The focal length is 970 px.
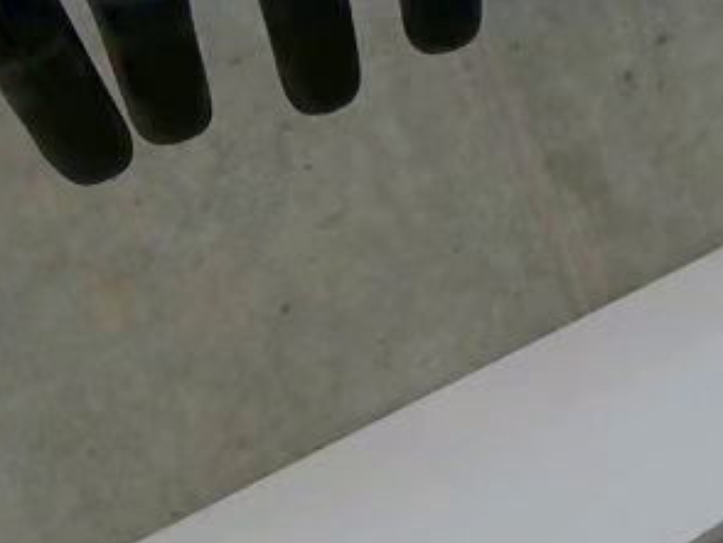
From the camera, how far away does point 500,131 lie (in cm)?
70.7

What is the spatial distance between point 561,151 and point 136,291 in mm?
321

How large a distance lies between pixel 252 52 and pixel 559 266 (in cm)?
26.7

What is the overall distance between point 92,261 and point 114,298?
27 mm

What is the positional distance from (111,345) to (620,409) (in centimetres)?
33.0

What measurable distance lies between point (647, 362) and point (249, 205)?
28.1cm

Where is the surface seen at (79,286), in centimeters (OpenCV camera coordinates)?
(-17.9, 1.1, 63.9)

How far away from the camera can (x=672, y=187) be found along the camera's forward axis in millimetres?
746

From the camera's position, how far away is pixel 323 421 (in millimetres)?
681

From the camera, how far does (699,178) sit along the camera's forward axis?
2.467 feet

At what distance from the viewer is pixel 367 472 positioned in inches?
23.33

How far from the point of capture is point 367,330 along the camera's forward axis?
0.69 meters

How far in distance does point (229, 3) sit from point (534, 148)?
0.23 metres

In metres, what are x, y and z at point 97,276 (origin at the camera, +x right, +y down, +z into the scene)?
(-0.168, 0.005, 0.641)

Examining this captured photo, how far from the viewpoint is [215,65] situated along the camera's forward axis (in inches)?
25.77

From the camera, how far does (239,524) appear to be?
0.59 metres

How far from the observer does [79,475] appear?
2.105 ft

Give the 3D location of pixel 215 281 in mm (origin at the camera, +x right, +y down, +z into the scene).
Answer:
(-96, 8, 660)
